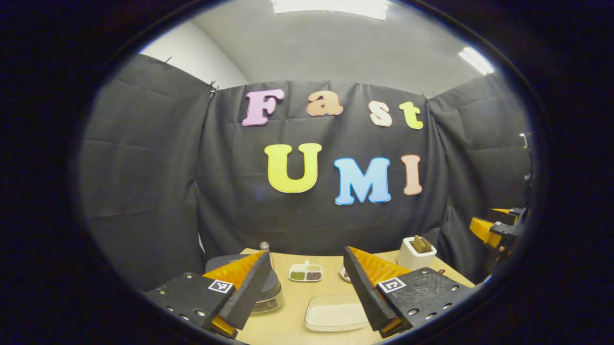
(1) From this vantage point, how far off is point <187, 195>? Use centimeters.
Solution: 80.3 cm.
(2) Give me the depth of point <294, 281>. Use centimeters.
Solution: 57.4 cm.
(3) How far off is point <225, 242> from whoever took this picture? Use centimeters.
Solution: 93.9 cm.
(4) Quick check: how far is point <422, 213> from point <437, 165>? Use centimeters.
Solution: 42.5 cm.
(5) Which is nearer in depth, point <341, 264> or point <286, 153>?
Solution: Point <341, 264>.
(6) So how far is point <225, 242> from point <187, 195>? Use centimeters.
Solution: 48.5 cm.
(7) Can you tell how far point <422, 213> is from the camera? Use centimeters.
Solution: 86.5 cm.
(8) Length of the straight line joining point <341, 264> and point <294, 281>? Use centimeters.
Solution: 30.7 cm.
